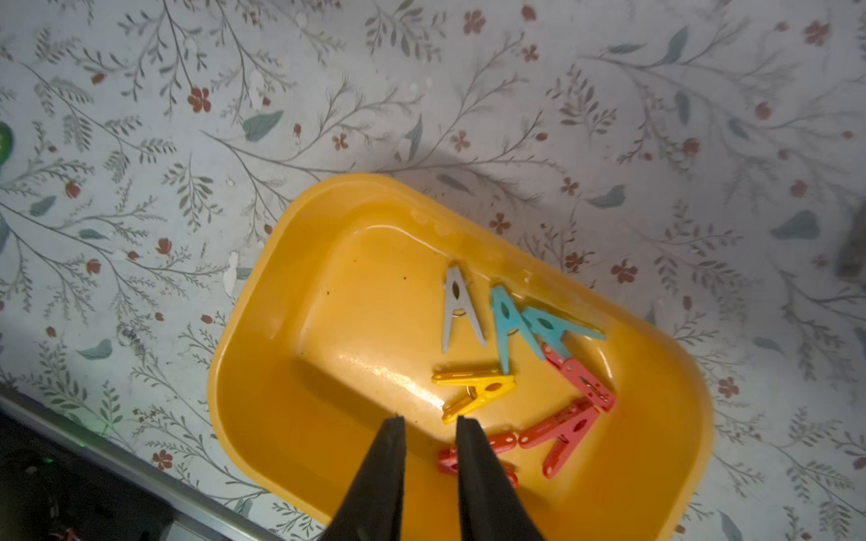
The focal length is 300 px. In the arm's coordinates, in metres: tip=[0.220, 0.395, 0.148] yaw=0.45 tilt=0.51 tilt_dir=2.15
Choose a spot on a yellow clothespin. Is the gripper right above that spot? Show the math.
Yellow clothespin: pixel (485, 384)
Where the gripper would land: (443, 349)
Offset right in the image ≈ 0.029 m
Offset up in the image ≈ -0.020 m
Image right, in the arm's axes = (cos(yaw), sin(yaw)) = (cos(0.45), sin(0.45)) = (0.900, 0.435)
Image up, in the arm's axes = (-sin(yaw), cos(yaw)) = (-0.435, 0.900)
Move = offset right × image right + offset up × image up = 0.029 × (0.900, 0.435) + (-0.020) × (-0.435, 0.900) = (0.035, -0.005) m
Goal = tip + move = (0.220, 0.395) + (0.035, -0.005) = (0.255, 0.390) m
Length of the move = √(0.035² + (-0.005)²) = 0.035 m
Lined up (within 0.02 m)? 0.035 ≥ 0.02, so no
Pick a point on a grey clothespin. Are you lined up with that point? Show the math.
Grey clothespin: pixel (458, 301)
Where the gripper would land: (443, 349)
Offset right in the image ≈ 0.010 m
Offset up in the image ≈ 0.033 m
Image right, in the arm's axes = (cos(yaw), sin(yaw)) = (cos(0.45), sin(0.45)) = (0.900, 0.435)
Image up, in the arm's axes = (-sin(yaw), cos(yaw)) = (-0.435, 0.900)
Move = offset right × image right + offset up × image up = 0.010 × (0.900, 0.435) + 0.033 × (-0.435, 0.900) = (-0.005, 0.034) m
Goal = tip + move = (0.220, 0.395) + (-0.005, 0.034) = (0.215, 0.429) m
Length of the move = √((-0.005)² + 0.034²) = 0.034 m
Lined up (within 0.02 m)? 0.034 ≥ 0.02, so no
